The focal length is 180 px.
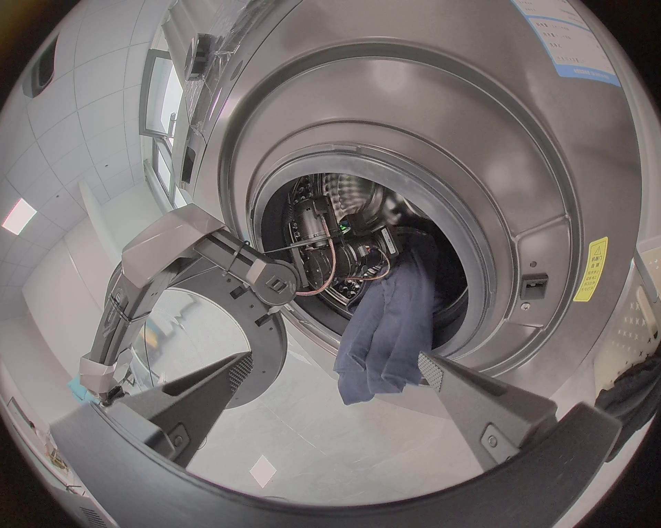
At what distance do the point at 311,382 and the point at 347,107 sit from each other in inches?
31.11

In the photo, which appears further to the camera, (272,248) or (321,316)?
(321,316)

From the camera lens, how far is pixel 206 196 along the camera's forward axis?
263mm

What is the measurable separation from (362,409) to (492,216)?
1.999ft

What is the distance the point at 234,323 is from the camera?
32.1 centimetres

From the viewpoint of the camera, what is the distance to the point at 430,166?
0.311ft

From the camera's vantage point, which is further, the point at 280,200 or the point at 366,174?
the point at 280,200

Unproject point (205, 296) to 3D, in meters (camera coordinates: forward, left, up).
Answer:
(0.289, 0.236, -0.063)

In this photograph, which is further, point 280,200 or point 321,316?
point 321,316

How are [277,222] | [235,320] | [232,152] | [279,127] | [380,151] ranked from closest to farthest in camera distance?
[380,151]
[279,127]
[232,152]
[277,222]
[235,320]

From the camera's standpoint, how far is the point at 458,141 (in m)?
0.076

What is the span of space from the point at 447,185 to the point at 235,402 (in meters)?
0.580

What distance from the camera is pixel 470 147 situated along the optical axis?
74 millimetres

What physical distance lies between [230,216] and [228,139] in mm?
134

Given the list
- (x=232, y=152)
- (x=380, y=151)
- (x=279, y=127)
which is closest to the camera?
(x=380, y=151)

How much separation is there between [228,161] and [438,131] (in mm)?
225

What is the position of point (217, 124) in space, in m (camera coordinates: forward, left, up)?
(0.147, 0.128, 0.157)

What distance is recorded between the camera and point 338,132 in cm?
11.2

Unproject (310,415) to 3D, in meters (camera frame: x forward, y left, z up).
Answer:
(0.499, 0.071, -0.528)

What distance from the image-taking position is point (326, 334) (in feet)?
1.129

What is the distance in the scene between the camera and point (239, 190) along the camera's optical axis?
0.718ft

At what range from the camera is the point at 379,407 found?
0.437 m

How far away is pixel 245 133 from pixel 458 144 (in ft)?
0.621
